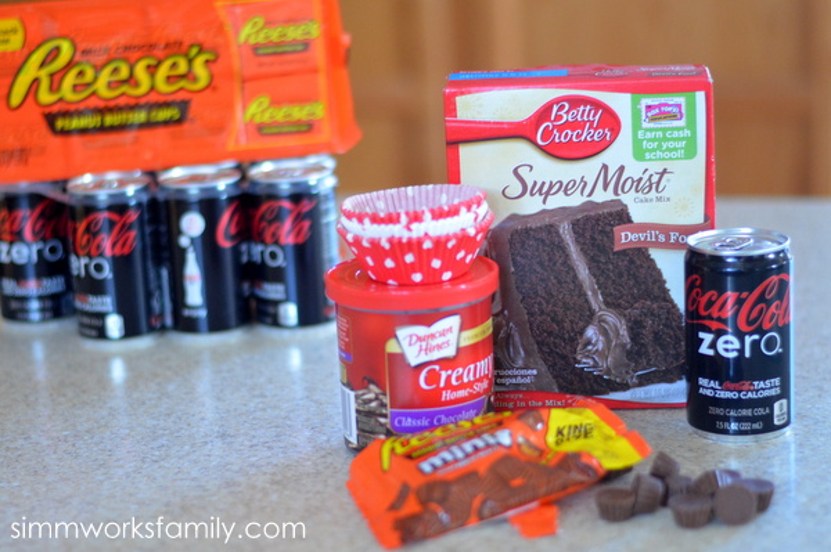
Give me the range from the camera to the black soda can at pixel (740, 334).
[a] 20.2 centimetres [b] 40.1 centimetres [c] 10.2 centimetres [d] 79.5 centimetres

d

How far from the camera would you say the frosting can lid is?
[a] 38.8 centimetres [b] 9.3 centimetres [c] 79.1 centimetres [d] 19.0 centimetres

c

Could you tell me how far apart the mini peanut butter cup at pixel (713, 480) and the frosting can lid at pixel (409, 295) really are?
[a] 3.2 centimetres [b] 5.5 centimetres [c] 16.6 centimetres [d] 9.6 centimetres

c

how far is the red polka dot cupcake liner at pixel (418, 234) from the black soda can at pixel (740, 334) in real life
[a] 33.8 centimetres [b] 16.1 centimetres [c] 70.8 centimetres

b

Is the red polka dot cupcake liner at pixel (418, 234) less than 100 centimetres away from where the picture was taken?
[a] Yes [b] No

a

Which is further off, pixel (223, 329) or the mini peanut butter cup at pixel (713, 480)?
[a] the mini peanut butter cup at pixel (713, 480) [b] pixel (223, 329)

b

